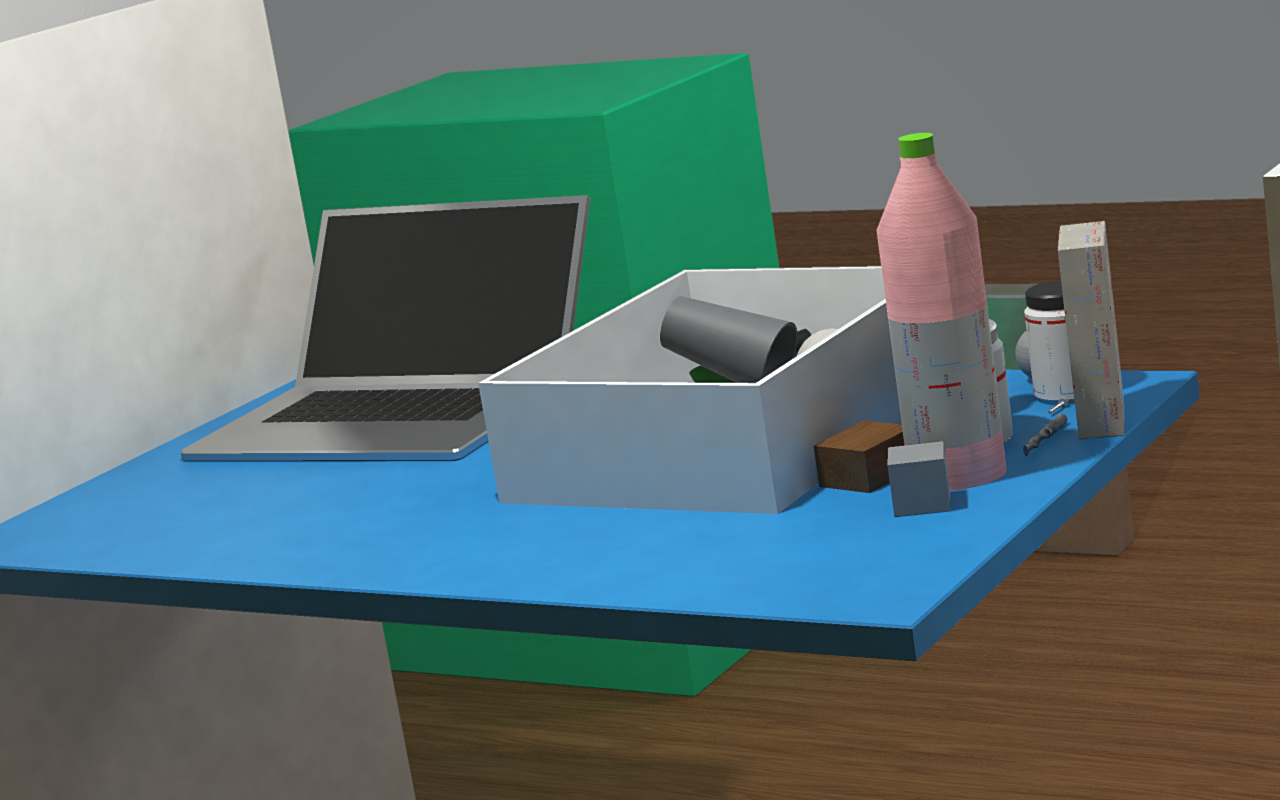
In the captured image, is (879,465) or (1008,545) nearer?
(1008,545)

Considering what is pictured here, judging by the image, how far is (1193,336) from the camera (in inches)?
226.80

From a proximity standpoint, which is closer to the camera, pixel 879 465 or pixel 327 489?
pixel 879 465

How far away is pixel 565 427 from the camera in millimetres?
2378

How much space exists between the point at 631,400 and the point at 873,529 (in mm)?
265

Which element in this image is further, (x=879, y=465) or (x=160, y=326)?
(x=160, y=326)

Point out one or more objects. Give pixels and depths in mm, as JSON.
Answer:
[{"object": "box", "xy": [1091, 330], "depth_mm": 2330}, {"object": "cup", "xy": [728, 339], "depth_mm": 2372}]

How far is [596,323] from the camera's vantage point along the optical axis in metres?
2.577

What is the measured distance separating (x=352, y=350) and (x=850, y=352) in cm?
74.3

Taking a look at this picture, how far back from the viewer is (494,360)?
2843 millimetres

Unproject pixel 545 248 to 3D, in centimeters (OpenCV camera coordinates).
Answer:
(-10.5, -16.8, 285.5)

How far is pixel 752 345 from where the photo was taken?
2361 millimetres

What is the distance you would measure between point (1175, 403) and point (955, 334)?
334 millimetres

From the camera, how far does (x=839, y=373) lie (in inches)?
94.09

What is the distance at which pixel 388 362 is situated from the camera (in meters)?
2.906

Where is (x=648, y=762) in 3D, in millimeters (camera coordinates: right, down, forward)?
(13, 558, 3957)

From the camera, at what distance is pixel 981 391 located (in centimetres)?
226.2

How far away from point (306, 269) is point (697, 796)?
116.5 cm
